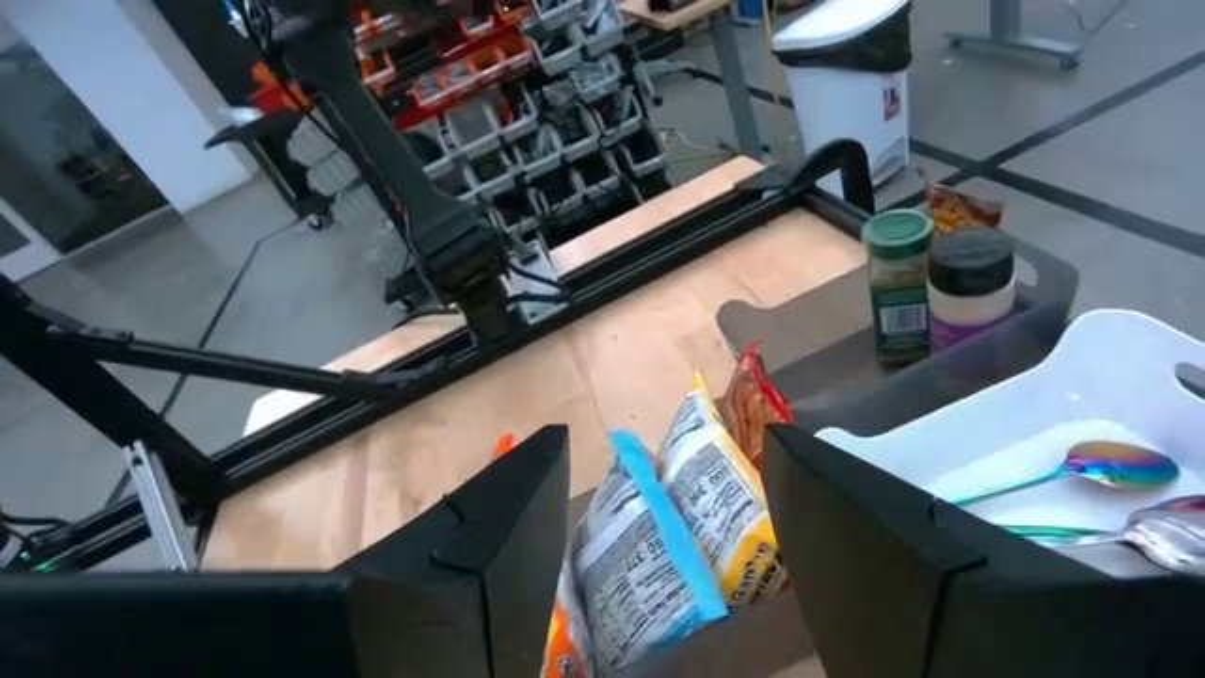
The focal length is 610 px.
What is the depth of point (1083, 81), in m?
2.218
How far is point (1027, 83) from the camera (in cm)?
236.8
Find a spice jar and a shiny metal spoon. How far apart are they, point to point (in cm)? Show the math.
Spice jar: pixel (972, 274), depth ~ 35.1 cm
Shiny metal spoon: pixel (1119, 464), depth ~ 32.8 cm
Gap across the image ~ 12.5 cm
Depth gap = 35.1 - 32.8 = 2.3 cm
Straight-line distance = sqrt(gap across the image**2 + depth gap**2) = sqrt(12.5**2 + 2.3**2) = 12.7 cm
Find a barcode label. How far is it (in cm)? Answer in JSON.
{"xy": [900, 319], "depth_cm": 42.4}
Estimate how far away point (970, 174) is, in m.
2.057
